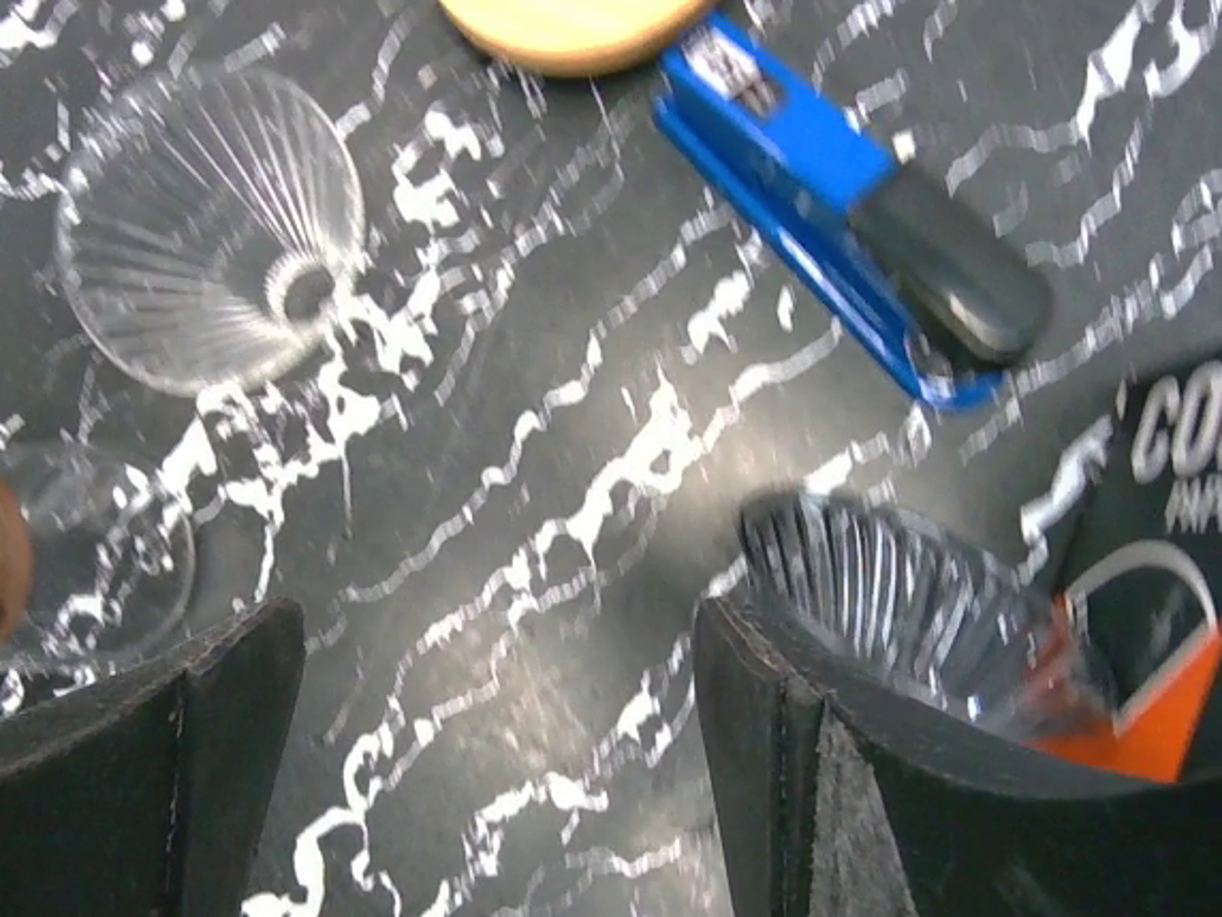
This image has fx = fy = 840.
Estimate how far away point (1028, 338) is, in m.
0.225
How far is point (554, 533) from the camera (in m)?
0.305
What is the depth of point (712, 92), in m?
0.261
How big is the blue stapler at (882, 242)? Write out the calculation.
Physical span ~ 14.3 cm
Edge pixels: (682, 43), (1006, 366)
Apparent span = sqrt((1006 - 682)**2 + (366 - 43)**2) = 457 px
